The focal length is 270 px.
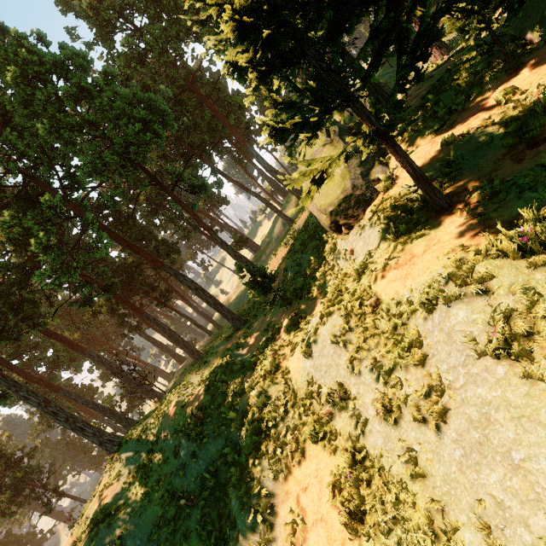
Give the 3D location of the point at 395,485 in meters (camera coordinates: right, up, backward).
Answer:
(2.27, -3.95, -5.06)

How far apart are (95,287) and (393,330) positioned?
841 inches

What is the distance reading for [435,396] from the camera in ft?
15.2

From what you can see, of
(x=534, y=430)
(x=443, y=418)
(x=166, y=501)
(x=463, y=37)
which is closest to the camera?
(x=534, y=430)

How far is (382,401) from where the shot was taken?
5734 mm

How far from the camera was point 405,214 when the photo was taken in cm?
798

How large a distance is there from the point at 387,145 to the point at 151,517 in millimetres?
16913

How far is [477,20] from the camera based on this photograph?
7352 millimetres

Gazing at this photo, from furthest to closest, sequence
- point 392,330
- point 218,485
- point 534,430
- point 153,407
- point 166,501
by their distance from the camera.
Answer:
point 153,407, point 166,501, point 218,485, point 392,330, point 534,430

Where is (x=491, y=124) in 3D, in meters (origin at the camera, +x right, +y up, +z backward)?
(5.98, 4.05, -7.46)

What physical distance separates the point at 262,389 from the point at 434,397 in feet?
21.0

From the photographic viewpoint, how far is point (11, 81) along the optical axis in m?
14.9

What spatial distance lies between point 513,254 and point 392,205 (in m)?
4.98

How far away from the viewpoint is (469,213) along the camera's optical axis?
646cm

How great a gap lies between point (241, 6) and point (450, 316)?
6375mm

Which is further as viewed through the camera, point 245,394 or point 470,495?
point 245,394

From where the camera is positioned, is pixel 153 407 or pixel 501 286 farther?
pixel 153 407

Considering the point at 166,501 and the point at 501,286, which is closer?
the point at 501,286

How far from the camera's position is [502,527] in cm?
328

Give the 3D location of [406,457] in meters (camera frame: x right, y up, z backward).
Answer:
(2.42, -3.35, -4.95)

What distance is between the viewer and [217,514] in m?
10.1

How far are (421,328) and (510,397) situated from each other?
1.97m

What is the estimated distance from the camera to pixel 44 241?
14.1 m
